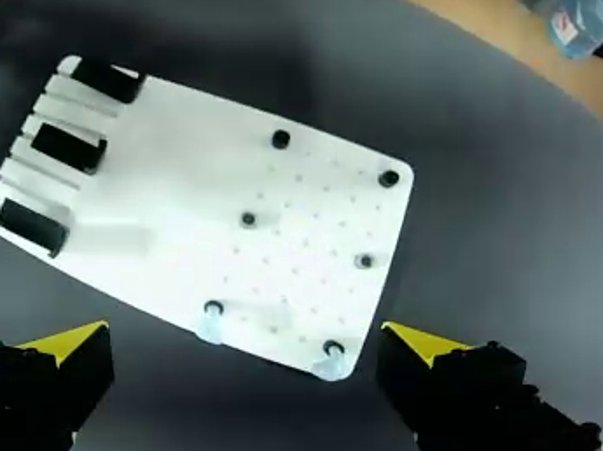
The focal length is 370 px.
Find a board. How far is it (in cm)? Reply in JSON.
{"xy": [228, 222], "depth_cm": 24.1}
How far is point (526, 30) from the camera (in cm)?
123.7
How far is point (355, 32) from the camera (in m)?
0.290
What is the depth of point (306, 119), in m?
0.267
